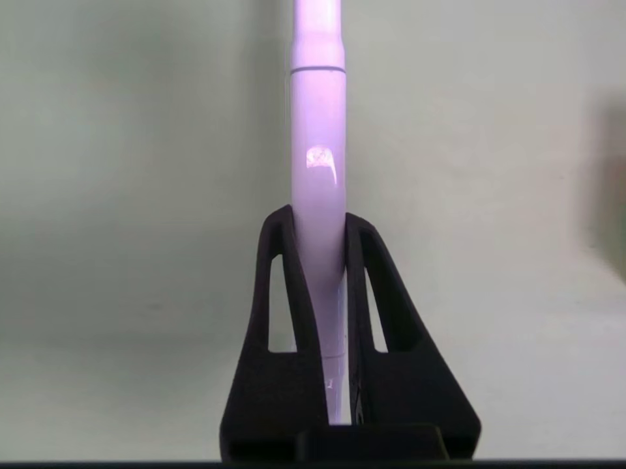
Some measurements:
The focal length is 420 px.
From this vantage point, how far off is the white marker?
0.136 metres

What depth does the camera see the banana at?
I can't answer that: there isn't a banana in the photo.

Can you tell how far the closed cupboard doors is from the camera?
I can't spot any closed cupboard doors.

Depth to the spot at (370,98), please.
0.172 metres

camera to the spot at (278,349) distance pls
0.175 metres

